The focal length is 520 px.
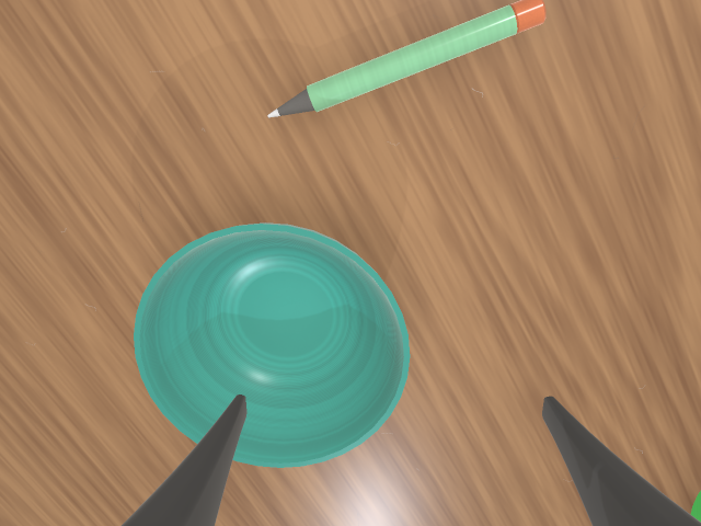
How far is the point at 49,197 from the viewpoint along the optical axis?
28.2 centimetres

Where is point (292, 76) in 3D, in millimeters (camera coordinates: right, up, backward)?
(-29, 93, -257)

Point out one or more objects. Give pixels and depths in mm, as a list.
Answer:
- bowl (273, 342): 305 mm
- marker (416, 57): 240 mm

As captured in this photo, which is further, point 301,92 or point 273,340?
point 273,340

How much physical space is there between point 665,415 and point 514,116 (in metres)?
0.210

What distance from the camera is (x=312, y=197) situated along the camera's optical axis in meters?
0.278

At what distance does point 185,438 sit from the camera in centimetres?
33.5

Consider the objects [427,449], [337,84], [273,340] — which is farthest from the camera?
[427,449]

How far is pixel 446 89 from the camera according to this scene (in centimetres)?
25.7

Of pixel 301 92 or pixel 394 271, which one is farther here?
pixel 394 271

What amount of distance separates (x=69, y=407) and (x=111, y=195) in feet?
0.477

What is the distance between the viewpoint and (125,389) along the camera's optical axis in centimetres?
32.4

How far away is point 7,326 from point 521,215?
0.306 m

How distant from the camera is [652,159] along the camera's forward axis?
26.6cm

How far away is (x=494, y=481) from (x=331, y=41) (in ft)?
0.939

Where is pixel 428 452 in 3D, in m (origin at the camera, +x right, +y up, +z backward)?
(0.050, -0.122, -0.334)

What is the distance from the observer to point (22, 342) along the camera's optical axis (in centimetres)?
31.4

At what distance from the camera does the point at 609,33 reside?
0.809 feet
